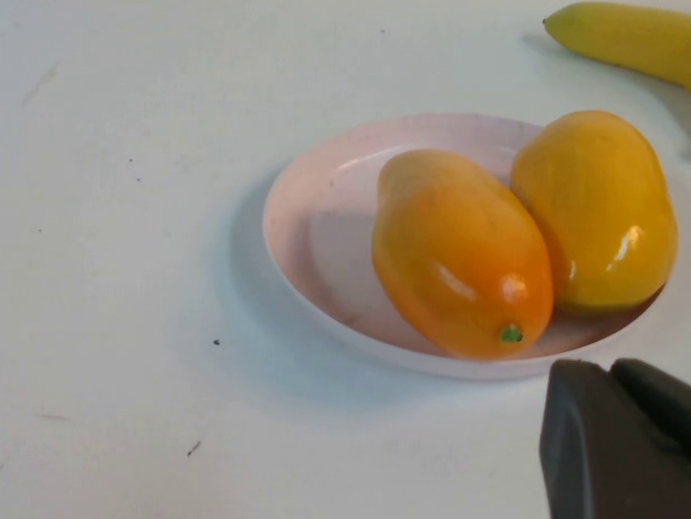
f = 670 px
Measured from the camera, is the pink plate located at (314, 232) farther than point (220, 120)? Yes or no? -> No
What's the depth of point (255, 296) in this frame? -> 30.1 cm
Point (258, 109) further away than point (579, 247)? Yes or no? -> Yes
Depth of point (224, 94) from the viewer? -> 44.4 cm
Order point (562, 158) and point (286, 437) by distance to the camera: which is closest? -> Point (286, 437)
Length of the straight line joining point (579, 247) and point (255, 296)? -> 13.8 cm
